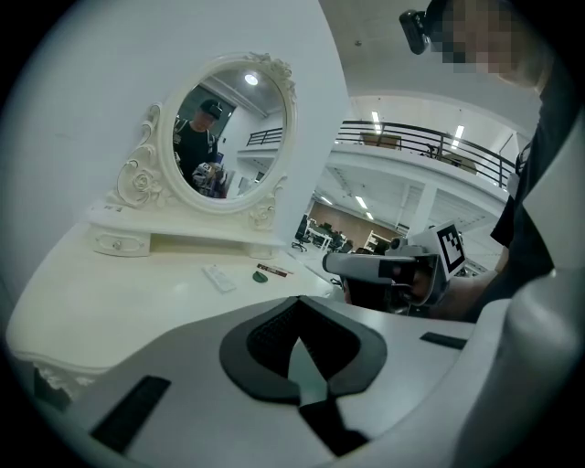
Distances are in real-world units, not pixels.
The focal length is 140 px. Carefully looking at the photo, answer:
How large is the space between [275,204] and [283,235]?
0.834 ft

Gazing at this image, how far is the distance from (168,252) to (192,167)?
0.304 m

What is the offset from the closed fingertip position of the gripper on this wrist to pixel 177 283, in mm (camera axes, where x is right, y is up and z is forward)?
(-292, -75, 159)

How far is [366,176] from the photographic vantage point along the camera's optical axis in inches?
116.74

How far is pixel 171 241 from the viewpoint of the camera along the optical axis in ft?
1.346

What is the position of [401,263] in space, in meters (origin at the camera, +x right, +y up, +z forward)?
(0.119, -0.035, 0.127)

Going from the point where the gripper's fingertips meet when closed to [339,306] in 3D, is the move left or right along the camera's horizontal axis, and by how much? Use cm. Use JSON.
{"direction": "right", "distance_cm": 2.4}

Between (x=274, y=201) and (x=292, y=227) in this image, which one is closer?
(x=274, y=201)

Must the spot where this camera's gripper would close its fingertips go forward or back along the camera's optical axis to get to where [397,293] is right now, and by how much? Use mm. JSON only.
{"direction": "forward", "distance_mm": 30}

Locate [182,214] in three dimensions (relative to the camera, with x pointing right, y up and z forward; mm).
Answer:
(-402, 63, 420)

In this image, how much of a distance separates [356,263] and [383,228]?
557.7 centimetres

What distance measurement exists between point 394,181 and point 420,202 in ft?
2.613

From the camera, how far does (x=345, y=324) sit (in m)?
0.065

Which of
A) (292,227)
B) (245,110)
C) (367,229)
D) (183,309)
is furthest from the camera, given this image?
(367,229)

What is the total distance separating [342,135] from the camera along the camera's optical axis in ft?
9.953

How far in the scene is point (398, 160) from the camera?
2.004 meters

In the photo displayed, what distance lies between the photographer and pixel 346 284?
0.574ft

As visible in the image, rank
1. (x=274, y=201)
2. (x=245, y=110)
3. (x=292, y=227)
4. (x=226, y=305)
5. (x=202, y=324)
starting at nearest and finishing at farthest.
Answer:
(x=202, y=324)
(x=226, y=305)
(x=245, y=110)
(x=274, y=201)
(x=292, y=227)

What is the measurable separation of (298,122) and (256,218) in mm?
528

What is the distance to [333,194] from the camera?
466.8 cm

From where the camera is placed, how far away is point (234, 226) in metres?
0.599

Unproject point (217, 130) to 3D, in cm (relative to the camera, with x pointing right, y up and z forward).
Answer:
(-28.6, 38.0, 41.0)

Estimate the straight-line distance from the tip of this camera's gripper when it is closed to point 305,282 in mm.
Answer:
509

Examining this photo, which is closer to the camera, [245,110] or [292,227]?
[245,110]

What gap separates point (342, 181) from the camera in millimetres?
4006

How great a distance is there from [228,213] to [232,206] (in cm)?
3.6
